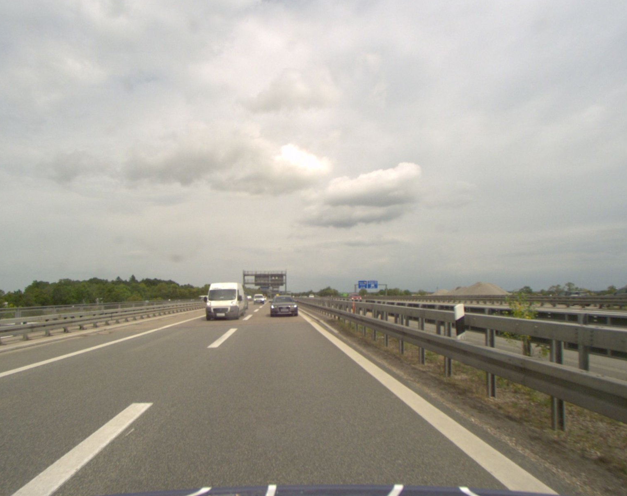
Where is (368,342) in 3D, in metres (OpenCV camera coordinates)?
(1.59, 2.88, 11.25)

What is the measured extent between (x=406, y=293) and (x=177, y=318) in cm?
4404

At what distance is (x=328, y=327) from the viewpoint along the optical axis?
15.9 m

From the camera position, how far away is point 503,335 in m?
4.88

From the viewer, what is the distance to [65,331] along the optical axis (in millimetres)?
14565

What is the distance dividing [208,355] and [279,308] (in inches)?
668

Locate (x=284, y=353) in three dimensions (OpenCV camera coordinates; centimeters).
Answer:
(-78, 270, 931)

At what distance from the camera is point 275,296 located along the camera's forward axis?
29.2 m

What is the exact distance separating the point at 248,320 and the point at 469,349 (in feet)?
50.0

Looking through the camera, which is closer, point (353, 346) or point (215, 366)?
point (215, 366)

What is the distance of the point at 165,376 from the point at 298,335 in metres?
6.38

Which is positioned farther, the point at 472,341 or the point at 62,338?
the point at 62,338

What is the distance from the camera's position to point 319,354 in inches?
359

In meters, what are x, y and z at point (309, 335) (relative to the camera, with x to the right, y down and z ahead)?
(-0.21, 3.13, 13.07)

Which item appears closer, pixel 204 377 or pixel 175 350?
pixel 204 377

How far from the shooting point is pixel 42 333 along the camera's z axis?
41.4 ft

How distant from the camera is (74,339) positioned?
13889mm

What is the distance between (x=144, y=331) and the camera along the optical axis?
16.5 m

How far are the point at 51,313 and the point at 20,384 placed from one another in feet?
35.0

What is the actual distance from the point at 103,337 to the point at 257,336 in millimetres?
6510

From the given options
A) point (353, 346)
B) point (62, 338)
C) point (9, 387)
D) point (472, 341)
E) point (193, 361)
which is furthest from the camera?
point (62, 338)

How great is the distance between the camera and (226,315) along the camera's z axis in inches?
859

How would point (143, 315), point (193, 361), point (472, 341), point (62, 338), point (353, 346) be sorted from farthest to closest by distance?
point (143, 315), point (62, 338), point (472, 341), point (353, 346), point (193, 361)
